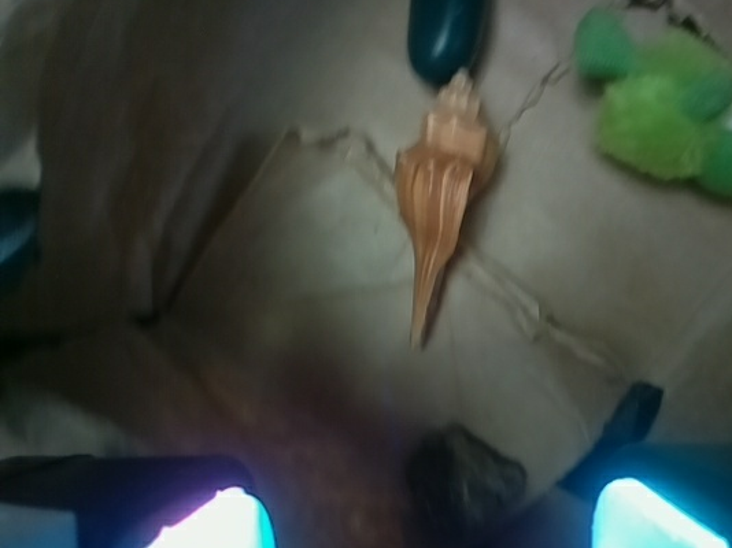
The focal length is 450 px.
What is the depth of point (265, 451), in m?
0.16
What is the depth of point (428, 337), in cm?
15.7
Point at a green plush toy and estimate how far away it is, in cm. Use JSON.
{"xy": [683, 115], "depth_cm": 11.5}
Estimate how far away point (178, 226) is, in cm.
15.2
